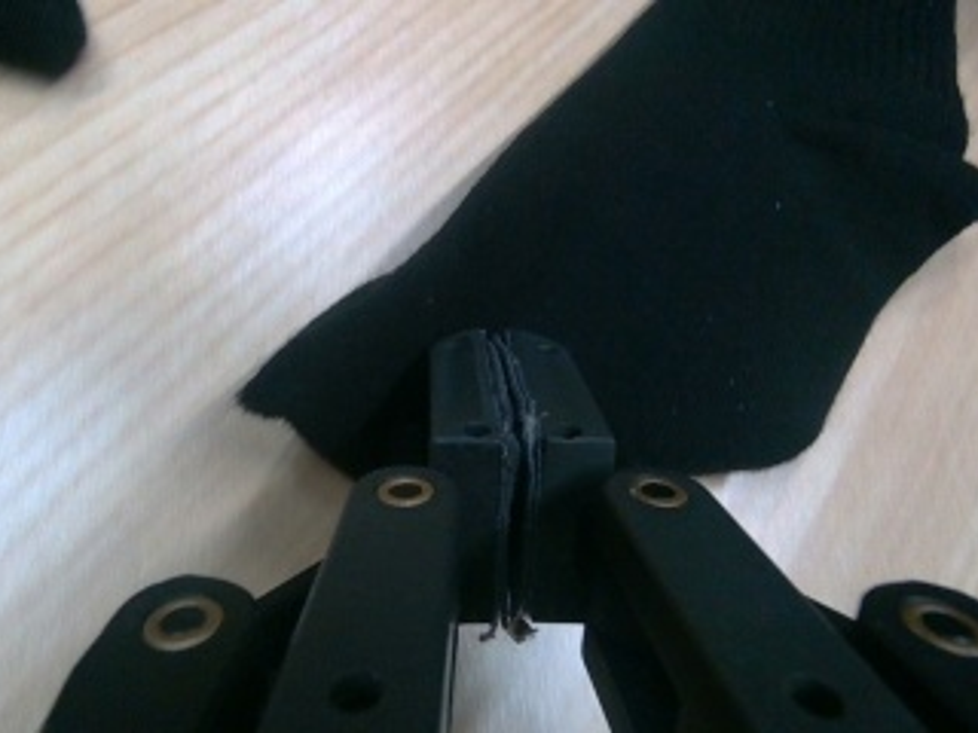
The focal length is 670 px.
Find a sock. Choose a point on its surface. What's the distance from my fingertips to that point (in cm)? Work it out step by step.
Where the fingertips would meet: at (487, 411), depth ≈ 11.4 cm
Sock: at (695, 227), depth ≈ 12.6 cm
Forward = object depth − fingertip depth = 12.6 − 11.4 = 1.2 cm
Right of the fingertips ≈ 4.1 cm
Down from the fingertips ≈ -3.4 cm
Straight-line distance = √(forward² + right² + down²) = √(1.2² + 4.1² + (-3.4)²) = 5.5 cm
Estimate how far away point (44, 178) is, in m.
0.117
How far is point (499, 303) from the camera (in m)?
0.109
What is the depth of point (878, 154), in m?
0.153
